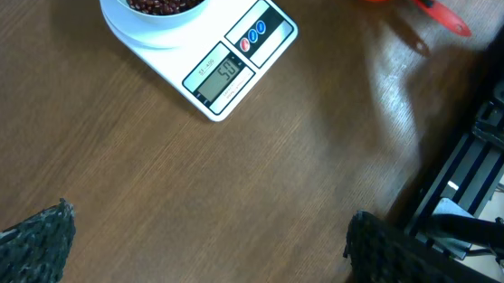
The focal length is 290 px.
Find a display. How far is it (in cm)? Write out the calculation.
Pixel: (226, 71)
Opposite edges: (203, 96), (234, 63)
Size in pixels = sqrt((234 - 203)^2 + (96 - 63)^2) = 45 px
Physical size: about 5.2 cm
Depth = focal length * physical size / size in pixels = 290 * 5.2 / 45 = 33.5 cm
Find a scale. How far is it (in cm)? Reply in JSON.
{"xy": [232, 42], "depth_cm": 33.7}
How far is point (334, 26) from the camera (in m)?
0.368
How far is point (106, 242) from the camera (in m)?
0.317
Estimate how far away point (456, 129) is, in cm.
34.8
